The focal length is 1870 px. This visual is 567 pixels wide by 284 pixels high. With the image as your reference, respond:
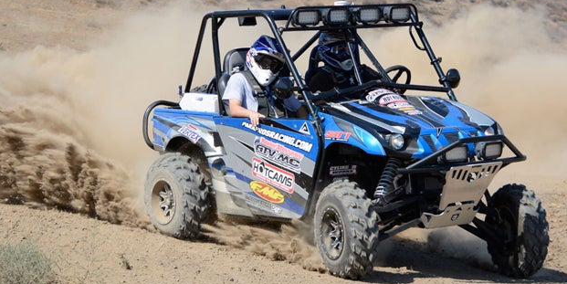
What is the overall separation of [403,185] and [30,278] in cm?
377

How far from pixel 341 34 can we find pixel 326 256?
314cm

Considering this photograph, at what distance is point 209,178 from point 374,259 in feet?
14.7

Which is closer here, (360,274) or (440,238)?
(360,274)

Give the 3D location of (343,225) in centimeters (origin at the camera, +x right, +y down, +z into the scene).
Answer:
(48, 66, 1484)

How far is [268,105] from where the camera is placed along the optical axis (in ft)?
57.7

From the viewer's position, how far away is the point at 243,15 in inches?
696

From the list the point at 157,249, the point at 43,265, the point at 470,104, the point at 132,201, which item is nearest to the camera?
the point at 43,265

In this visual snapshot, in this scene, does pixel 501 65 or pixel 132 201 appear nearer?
pixel 132 201

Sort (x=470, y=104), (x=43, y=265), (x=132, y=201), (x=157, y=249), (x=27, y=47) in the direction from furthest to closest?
(x=27, y=47) → (x=470, y=104) → (x=132, y=201) → (x=157, y=249) → (x=43, y=265)

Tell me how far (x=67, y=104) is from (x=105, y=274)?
13.4 meters

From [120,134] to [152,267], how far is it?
12.2m

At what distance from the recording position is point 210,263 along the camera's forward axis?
632 inches

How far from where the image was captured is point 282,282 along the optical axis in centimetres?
1481

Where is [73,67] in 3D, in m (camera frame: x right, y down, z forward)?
(-4.00, -1.43, 35.69)

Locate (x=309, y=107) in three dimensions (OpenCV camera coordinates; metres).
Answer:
(0.21, -0.29, 15.67)

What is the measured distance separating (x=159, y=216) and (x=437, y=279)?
4.36m

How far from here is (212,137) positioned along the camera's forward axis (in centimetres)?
1803

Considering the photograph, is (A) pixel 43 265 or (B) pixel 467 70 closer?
(A) pixel 43 265

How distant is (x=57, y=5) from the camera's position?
6301 centimetres

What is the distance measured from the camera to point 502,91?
37.8 metres

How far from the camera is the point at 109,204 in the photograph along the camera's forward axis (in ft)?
66.8

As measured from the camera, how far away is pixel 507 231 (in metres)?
16.2
